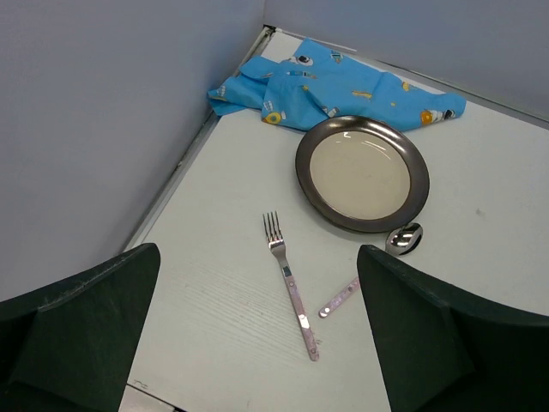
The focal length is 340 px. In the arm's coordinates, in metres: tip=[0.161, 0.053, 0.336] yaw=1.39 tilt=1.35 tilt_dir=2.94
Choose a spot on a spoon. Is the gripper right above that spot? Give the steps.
Spoon: at (403, 238)
Going straight down, the gripper lands at: (245, 335)
Error right in the picture ≈ 0.232 m
Error up in the picture ≈ 0.139 m
Picture right, in the arm's axes = (cos(yaw), sin(yaw)) = (cos(1.39), sin(1.39)) = (0.180, 0.984)
Picture up, in the arm's axes = (-sin(yaw), cos(yaw)) = (-0.984, 0.180)
Move = error right * picture right + error up * picture up = 0.232 * (0.180, 0.984) + 0.139 * (-0.984, 0.180) = (-0.095, 0.253) m
Target = tip + move = (0.161, 0.053) + (-0.095, 0.253) = (0.066, 0.306) m
Length of the move = sqrt((-0.095)^2 + 0.253^2) = 0.270 m
Lined up (within 0.02 m)? 0.270 >= 0.02, so no
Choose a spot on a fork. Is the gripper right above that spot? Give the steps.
Fork: at (292, 287)
Going straight down, the gripper lands at: (245, 335)
Error right in the picture ≈ 0.064 m
Error up in the picture ≈ 0.065 m
Picture right, in the arm's axes = (cos(yaw), sin(yaw)) = (cos(1.39), sin(1.39)) = (0.180, 0.984)
Picture up, in the arm's axes = (-sin(yaw), cos(yaw)) = (-0.984, 0.180)
Move = error right * picture right + error up * picture up = 0.064 * (0.180, 0.984) + 0.065 * (-0.984, 0.180) = (-0.052, 0.075) m
Target = tip + move = (0.161, 0.053) + (-0.052, 0.075) = (0.109, 0.128) m
Length of the move = sqrt((-0.052)^2 + 0.075^2) = 0.091 m
Lined up (within 0.02 m)? 0.091 >= 0.02, so no
